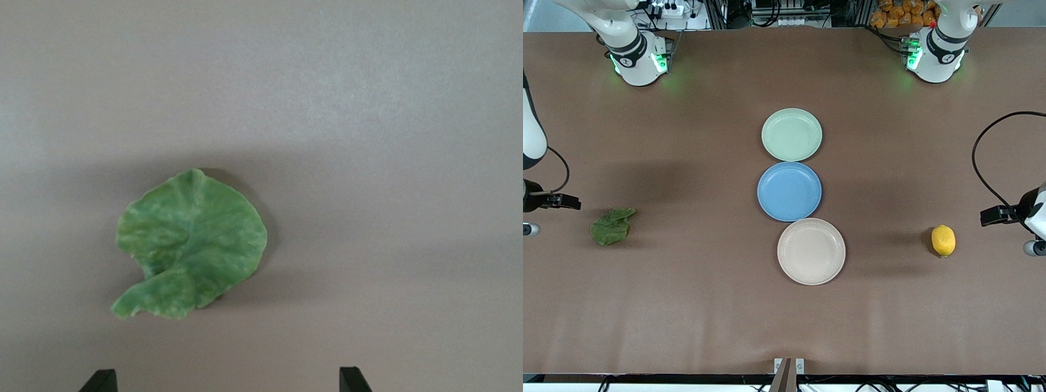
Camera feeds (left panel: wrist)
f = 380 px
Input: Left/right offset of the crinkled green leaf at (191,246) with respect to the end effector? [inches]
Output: 1.5 in to the left
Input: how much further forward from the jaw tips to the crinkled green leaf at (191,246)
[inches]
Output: roughly 5.7 in
